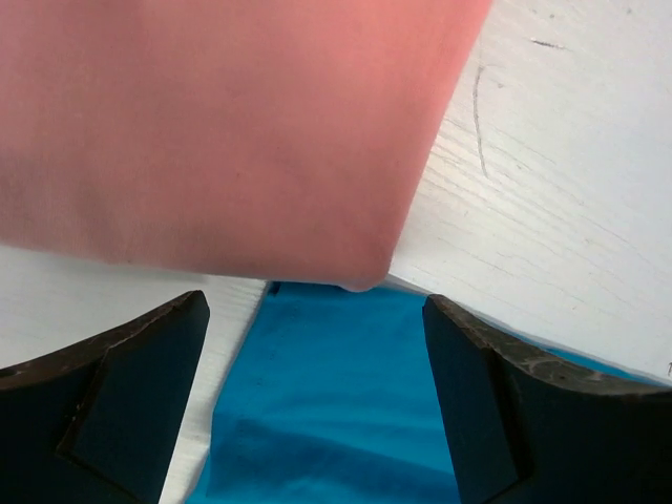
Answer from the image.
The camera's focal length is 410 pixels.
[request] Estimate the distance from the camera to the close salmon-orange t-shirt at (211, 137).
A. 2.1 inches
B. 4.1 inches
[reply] B. 4.1 inches
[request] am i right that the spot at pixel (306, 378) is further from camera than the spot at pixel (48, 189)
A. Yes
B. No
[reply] A. Yes
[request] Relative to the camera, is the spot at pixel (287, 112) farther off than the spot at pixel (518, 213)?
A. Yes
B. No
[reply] B. No
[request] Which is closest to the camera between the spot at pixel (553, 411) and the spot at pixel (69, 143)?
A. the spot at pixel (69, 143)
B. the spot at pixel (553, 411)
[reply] B. the spot at pixel (553, 411)
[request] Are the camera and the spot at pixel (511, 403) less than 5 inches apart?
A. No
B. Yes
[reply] B. Yes
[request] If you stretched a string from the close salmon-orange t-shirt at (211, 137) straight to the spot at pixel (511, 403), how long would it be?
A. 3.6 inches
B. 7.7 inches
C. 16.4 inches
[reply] A. 3.6 inches
